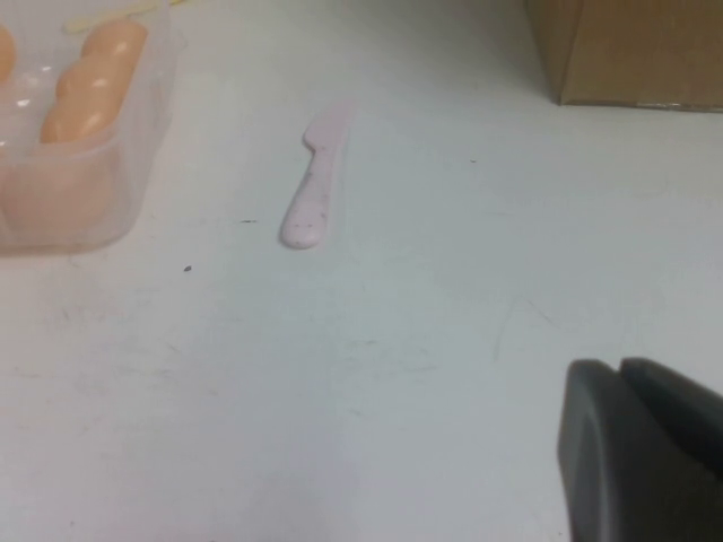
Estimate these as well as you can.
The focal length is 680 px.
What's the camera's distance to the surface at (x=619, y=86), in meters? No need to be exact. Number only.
0.44
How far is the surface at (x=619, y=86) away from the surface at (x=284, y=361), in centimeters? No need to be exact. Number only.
30
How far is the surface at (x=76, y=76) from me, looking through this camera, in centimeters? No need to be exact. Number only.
40
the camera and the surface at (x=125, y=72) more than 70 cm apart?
no
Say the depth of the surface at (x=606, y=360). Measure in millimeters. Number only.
288
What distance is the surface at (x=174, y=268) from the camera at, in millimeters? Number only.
337
